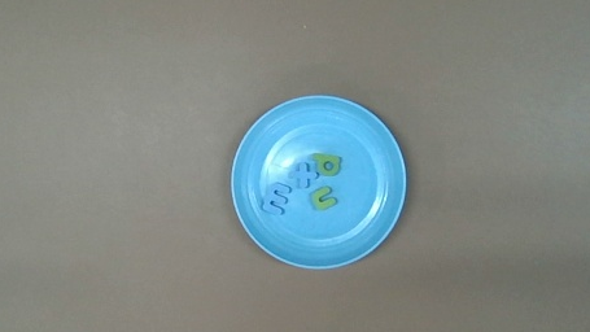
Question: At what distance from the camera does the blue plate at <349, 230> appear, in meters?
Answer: It's roughly 0.593 m from the lens.

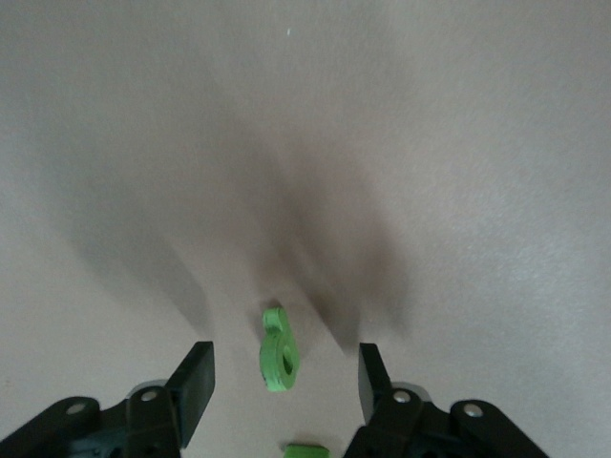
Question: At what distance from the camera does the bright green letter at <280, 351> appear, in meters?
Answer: It's roughly 0.154 m from the lens.

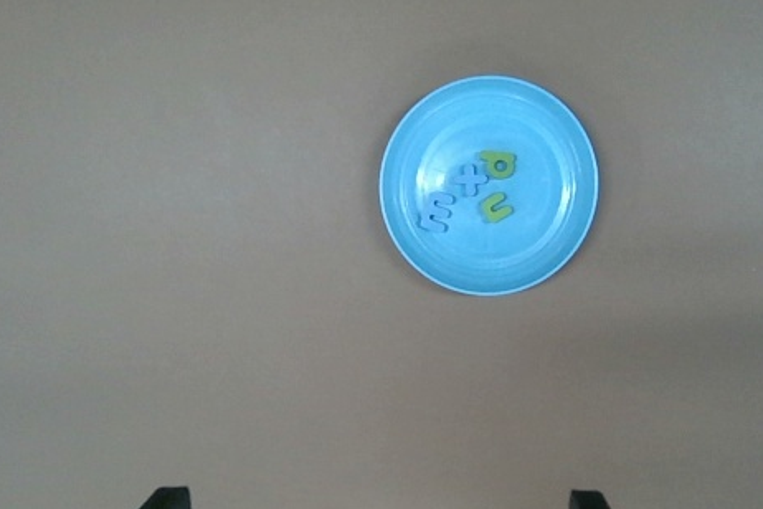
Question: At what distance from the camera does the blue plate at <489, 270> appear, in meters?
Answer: It's roughly 0.610 m from the lens.

